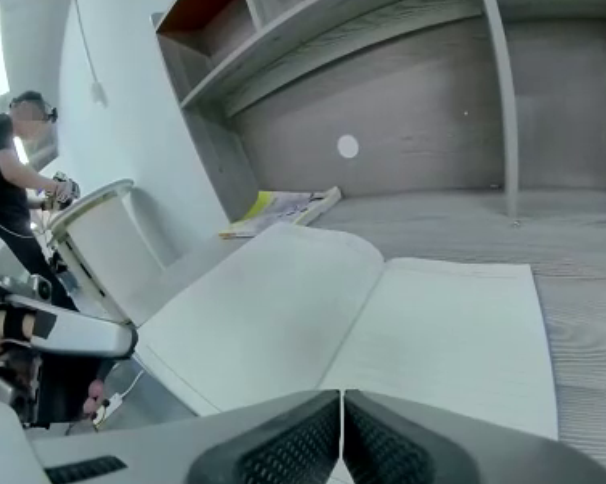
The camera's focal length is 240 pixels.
**Question:** depth from camera for the notebook at (x=380, y=312)
Report lengths in inches.
**Answer:** 8

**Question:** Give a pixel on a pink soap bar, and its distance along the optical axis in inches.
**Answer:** Pink soap bar not visible.

